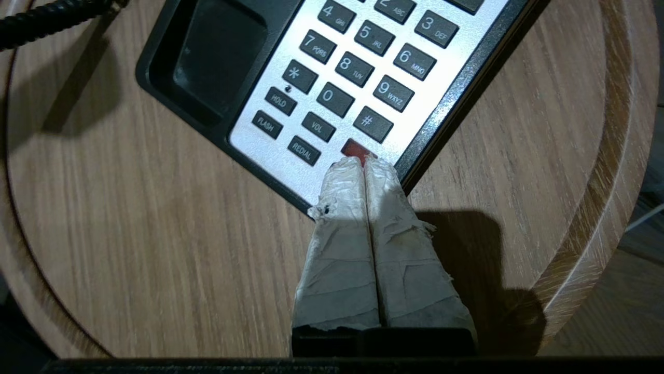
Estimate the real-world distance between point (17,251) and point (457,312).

Best guess: 28.3 cm.

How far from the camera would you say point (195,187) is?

I'd estimate 20.2 cm.

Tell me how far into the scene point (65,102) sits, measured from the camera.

Roughly 22.9 cm from the viewpoint.

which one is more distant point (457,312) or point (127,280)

That's point (127,280).

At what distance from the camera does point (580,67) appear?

Around 16.1 cm.

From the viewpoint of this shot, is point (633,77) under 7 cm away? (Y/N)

N.

